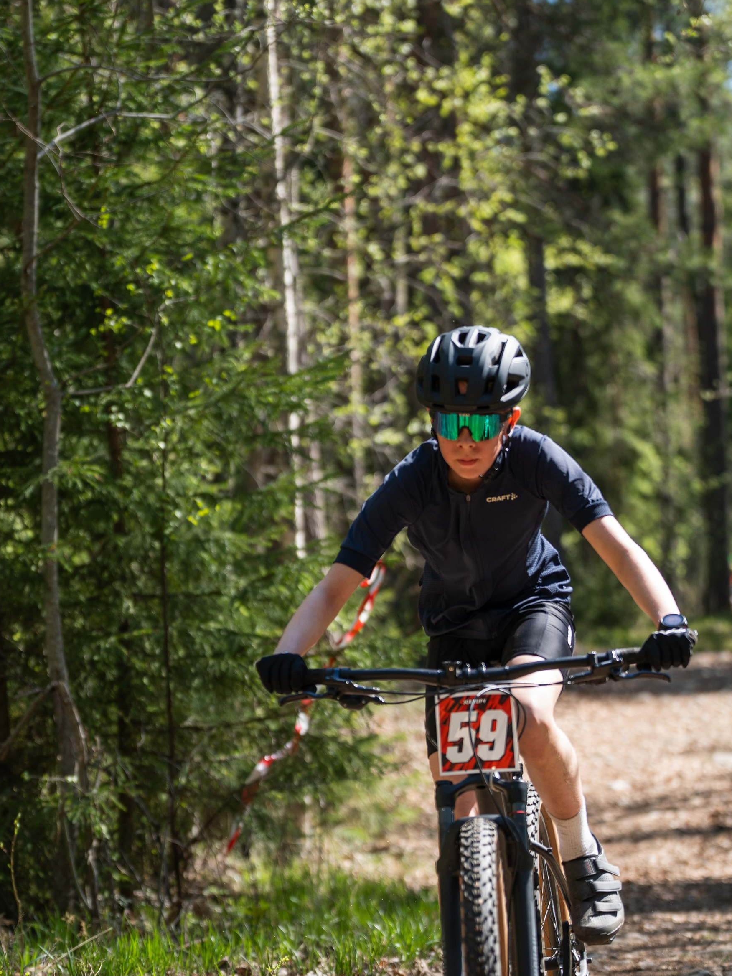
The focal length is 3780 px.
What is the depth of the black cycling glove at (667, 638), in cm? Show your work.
Endpoints: (679, 613), (658, 670)
True span ≈ 10.8 cm
Span in pixels = √((679 − 658)² + (670 − 613)²) = 61 px
Distance from the camera = focal length × true span ÷ span in pixels = 3780 × 10.8 ÷ 61 = 669.2 cm
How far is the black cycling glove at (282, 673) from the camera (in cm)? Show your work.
Endpoints: (256, 671), (308, 671)
True span ≈ 9.1 cm
Span in pixels = 308 − 256 = 52 px
Distance from the camera = focal length × true span ÷ span in pixels = 3780 × 9.1 ÷ 52 = 661.5 cm
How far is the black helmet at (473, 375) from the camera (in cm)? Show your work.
Endpoints: (417, 369), (530, 369)
True span ≈ 20.6 cm
Span in pixels = 530 − 417 = 113 px
Distance from the camera = focal length × true span ÷ span in pixels = 3780 × 20.6 ÷ 113 = 689.1 cm
